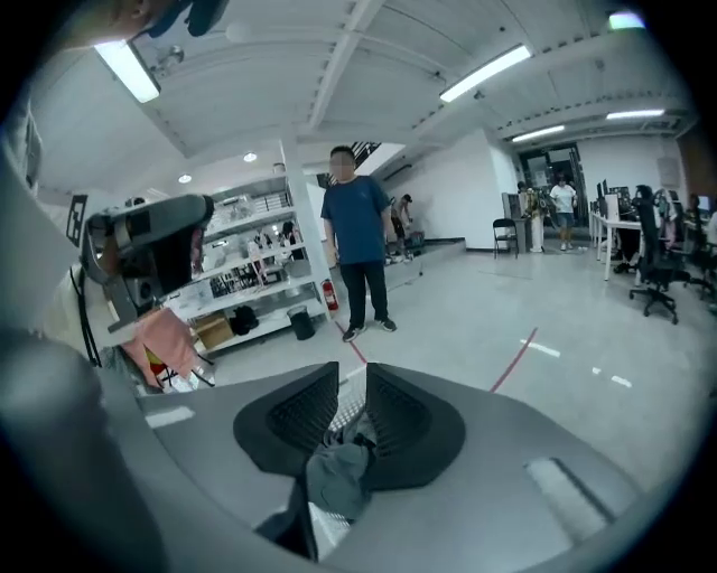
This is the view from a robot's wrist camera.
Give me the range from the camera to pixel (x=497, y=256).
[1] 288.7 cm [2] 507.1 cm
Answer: 1
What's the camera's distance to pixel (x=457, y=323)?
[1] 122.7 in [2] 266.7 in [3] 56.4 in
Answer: 3
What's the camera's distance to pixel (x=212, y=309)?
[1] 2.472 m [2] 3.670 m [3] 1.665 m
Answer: 3
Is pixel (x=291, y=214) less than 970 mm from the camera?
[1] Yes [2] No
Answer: 2
